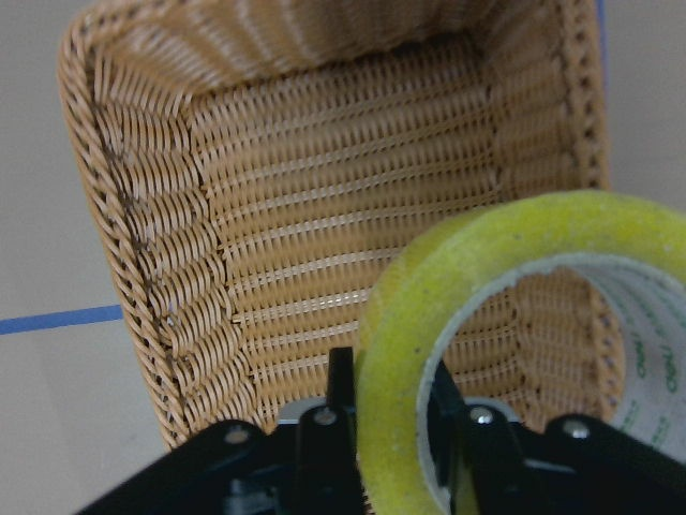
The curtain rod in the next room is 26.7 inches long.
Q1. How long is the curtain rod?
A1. 26.7 inches

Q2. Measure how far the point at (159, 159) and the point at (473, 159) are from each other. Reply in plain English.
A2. My estimate is 180 mm.

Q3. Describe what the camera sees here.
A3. A black gripper holds a roll of tape over a rectangular woven basket. The basket rests on a pale surface that has a blue line across it.

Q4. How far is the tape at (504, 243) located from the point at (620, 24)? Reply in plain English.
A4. Approximately 255 mm.

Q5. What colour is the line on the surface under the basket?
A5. Blue

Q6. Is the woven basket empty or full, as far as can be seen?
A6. It looks empty

